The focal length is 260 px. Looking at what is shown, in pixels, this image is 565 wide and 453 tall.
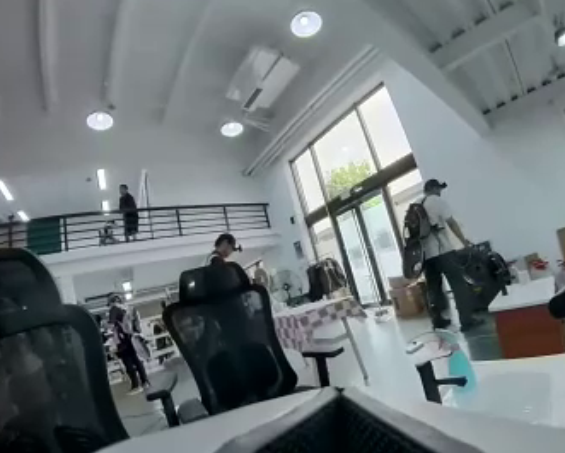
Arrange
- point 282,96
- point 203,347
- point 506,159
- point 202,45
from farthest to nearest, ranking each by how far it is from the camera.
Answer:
point 282,96
point 202,45
point 506,159
point 203,347

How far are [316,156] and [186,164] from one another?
339.3 cm

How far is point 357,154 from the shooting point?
5408mm

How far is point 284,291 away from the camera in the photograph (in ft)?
20.110

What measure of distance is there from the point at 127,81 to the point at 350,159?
5130 millimetres

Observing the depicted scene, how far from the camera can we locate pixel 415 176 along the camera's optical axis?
14.359 ft

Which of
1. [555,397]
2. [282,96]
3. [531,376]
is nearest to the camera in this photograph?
[555,397]

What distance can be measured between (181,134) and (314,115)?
11.986 feet

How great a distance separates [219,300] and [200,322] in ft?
0.451

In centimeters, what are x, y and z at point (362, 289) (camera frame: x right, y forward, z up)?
(174.8, 535.1, -138.3)

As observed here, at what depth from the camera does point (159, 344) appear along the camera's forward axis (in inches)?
211.13

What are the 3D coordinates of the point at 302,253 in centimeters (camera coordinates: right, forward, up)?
(49.7, 636.1, -67.2)

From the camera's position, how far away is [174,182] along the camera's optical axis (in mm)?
6627

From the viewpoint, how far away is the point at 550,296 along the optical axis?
952 millimetres

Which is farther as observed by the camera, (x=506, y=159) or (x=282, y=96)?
(x=282, y=96)

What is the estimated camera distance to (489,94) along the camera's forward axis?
2.610 m

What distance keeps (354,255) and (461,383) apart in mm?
5205

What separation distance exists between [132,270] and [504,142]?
7438 mm

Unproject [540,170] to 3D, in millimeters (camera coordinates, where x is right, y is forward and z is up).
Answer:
(3486, 2516, 936)

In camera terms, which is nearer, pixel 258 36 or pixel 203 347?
pixel 203 347

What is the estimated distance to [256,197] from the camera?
24.810 feet

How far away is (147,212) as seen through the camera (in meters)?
6.159

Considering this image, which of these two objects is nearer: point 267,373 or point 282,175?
point 267,373
